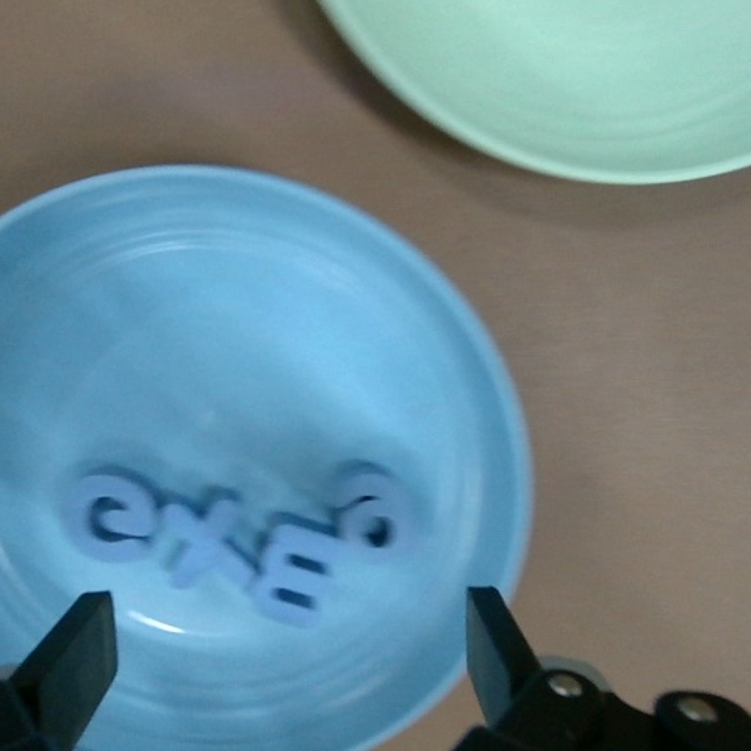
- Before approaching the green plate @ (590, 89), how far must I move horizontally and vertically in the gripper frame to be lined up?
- 92 millimeters to the right, 146 millimeters up.
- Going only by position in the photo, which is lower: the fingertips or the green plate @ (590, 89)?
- The fingertips.
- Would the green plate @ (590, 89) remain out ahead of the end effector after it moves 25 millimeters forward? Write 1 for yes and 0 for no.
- 1
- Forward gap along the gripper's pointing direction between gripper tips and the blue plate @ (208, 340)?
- 49 millimeters.
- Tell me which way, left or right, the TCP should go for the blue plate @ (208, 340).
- Left.
